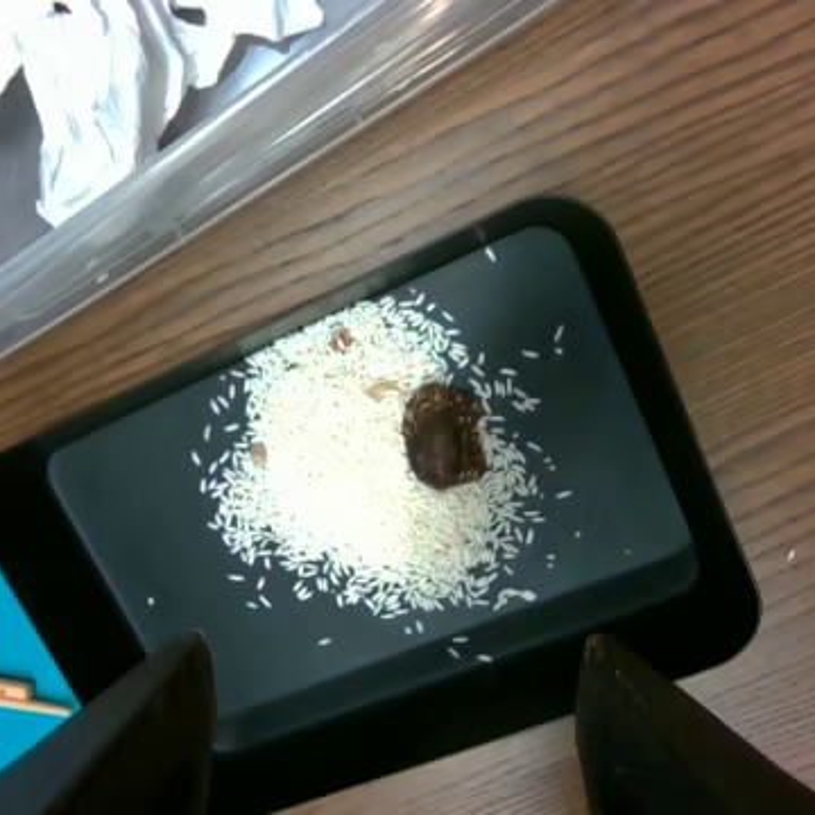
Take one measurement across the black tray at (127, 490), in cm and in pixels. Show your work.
Physical span ~ 28.1 cm
Opposite edges: (77, 690), (680, 403)
Span in pixels = sqrt((680 - 77)**2 + (690 - 403)**2) = 668 px
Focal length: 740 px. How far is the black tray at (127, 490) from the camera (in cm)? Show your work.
Depth = focal length * physical span / span in pixels = 740 * 28.1 / 668 = 31.1 cm
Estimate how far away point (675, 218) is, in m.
0.280
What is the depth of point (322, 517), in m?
0.320
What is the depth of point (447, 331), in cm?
29.6
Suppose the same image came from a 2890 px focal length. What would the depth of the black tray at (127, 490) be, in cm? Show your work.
Depth = focal length * physical span / span in pixels = 2890 * 28.1 / 668 = 121.6 cm
